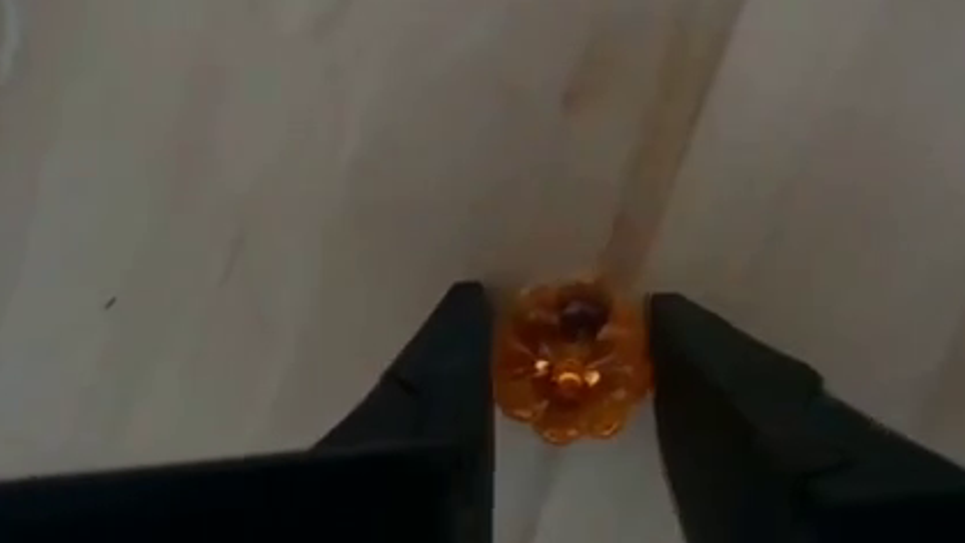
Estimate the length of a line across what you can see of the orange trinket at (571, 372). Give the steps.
Real size ≈ 2.1 cm
Endpoints: (562, 285), (579, 438)
Apparent size = √((579 − 562)² + (438 − 285)²) = 154 px
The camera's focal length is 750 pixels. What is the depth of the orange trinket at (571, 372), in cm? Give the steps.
Distance from the camera = focal length × real size / apparent size = 750 × 2.1 / 154 = 10.2 cm
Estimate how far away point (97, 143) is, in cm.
11.1
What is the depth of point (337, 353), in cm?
11.3
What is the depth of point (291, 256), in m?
0.11
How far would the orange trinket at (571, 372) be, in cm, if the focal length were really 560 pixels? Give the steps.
Distance from the camera = focal length × real size / apparent size = 560 × 2.1 / 154 = 7.6 cm
